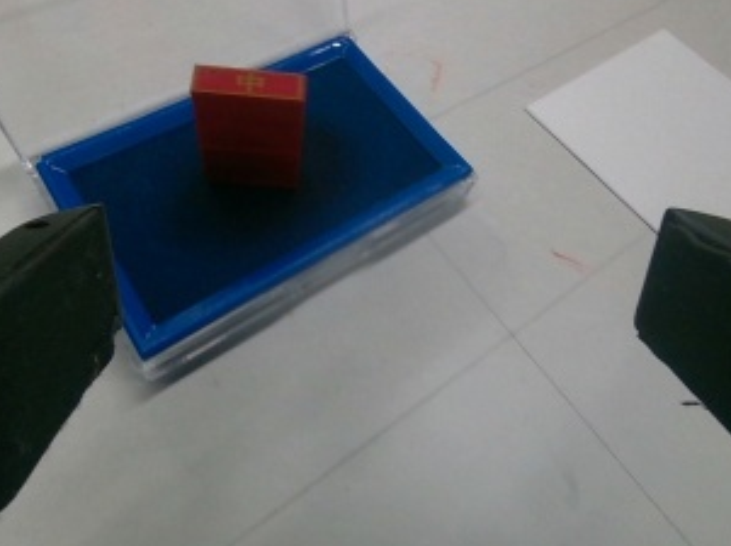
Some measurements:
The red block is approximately 34 millimetres in width.
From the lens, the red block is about 163 millimetres away.
